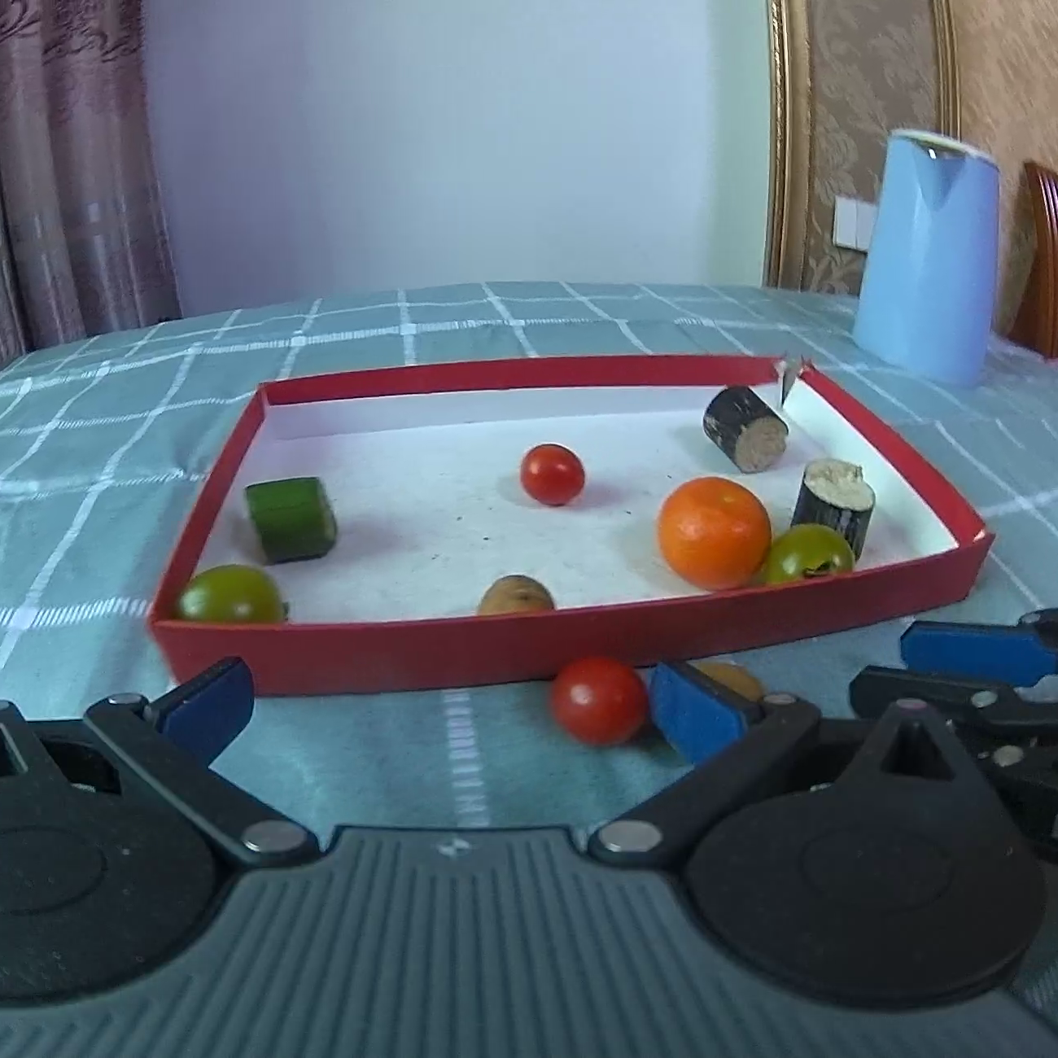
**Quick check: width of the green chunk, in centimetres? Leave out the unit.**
3.1

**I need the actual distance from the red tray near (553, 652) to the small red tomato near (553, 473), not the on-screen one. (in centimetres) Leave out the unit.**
9.8

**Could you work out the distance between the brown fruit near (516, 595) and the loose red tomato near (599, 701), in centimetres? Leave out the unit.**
4.1

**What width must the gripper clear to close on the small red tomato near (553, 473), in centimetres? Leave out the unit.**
2.7

